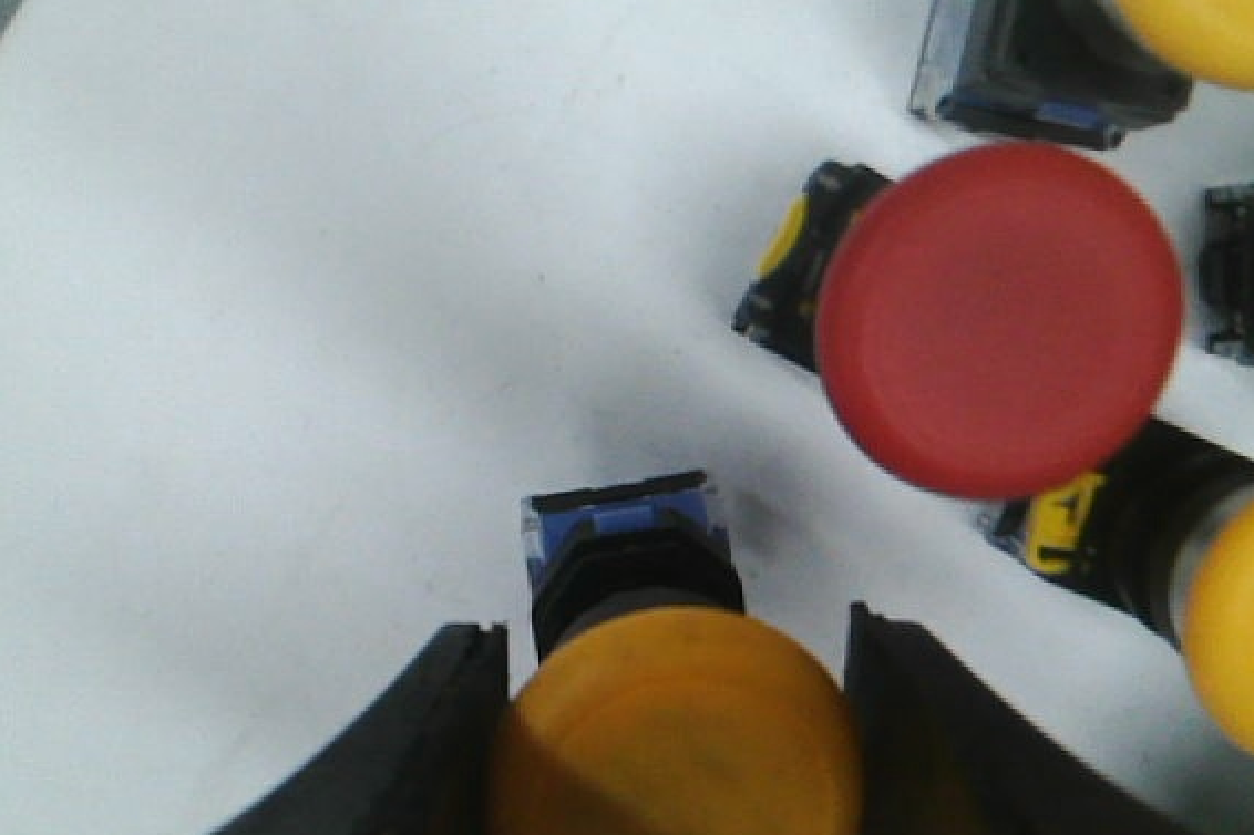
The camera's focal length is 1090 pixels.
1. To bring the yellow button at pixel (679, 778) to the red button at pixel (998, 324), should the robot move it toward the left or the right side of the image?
right
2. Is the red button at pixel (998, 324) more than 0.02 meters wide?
yes
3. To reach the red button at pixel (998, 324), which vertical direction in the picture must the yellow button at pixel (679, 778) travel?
up
